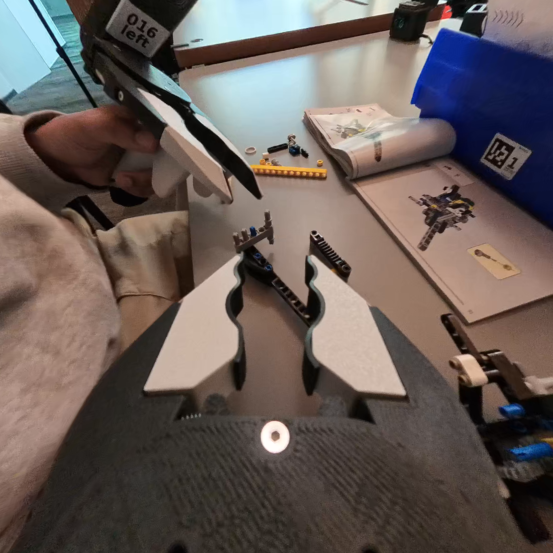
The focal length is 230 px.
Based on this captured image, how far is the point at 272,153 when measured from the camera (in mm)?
330

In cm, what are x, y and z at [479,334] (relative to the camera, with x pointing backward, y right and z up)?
(-16.7, 14.6, -4.2)

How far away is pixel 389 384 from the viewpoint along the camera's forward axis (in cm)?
6.4

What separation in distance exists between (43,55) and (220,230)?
5352mm

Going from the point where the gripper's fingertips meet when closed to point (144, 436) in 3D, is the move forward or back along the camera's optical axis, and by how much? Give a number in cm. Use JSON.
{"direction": "back", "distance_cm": 9.9}

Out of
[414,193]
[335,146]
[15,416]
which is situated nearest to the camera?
[15,416]

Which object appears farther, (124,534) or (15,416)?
(15,416)

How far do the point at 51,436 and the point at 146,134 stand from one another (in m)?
0.212

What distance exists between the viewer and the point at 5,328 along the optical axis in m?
0.131

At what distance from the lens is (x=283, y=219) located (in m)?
0.252

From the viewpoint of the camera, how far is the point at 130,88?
162mm

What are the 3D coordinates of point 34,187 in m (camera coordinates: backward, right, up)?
(-0.217, -0.227, 0.083)

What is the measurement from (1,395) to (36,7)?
2323mm

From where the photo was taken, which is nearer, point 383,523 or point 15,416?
point 383,523

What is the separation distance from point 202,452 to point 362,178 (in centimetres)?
29.8

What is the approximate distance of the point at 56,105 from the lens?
8.397 feet

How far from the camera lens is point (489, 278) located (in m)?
0.188

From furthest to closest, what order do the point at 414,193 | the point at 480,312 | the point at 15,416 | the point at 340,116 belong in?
1. the point at 340,116
2. the point at 414,193
3. the point at 480,312
4. the point at 15,416

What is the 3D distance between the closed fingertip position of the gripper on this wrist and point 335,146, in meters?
0.214

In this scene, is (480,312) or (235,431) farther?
(480,312)

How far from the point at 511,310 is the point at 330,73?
21.71 inches

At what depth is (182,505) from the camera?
4.1 centimetres

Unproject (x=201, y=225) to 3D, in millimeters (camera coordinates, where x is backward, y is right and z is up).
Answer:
(-258, -83, 56)

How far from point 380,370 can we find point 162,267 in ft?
0.870

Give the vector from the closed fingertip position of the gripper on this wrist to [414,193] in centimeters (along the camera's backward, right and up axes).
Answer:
(-10.0, 15.0, 7.6)

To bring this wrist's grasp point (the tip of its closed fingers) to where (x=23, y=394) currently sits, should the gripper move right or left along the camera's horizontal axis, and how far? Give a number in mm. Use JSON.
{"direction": "left", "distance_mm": 140}

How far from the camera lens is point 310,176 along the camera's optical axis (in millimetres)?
288
